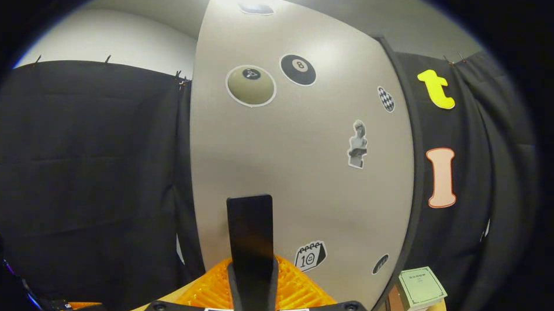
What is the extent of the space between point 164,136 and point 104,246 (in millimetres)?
928

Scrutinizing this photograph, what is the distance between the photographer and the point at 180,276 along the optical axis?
3.077ft

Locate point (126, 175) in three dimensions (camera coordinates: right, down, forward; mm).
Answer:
(-873, 102, 828)

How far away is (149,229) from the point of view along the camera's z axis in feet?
2.874

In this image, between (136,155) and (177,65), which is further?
(177,65)

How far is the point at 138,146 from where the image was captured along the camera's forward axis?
3.102ft

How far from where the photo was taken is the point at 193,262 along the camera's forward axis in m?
1.063

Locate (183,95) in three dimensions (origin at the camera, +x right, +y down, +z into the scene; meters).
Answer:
(-0.722, -0.569, 1.294)

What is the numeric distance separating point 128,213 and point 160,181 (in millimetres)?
346

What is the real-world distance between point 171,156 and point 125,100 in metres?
0.584

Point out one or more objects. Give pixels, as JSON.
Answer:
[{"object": "open door", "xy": [290, 159]}]

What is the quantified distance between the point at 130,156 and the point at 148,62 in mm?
1031

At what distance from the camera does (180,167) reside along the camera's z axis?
1.157m

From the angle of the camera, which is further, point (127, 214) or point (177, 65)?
point (177, 65)

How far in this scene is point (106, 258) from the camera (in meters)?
0.544

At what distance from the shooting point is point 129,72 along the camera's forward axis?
0.883m

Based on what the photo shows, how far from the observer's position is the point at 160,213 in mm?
988

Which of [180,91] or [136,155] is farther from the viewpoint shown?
[180,91]
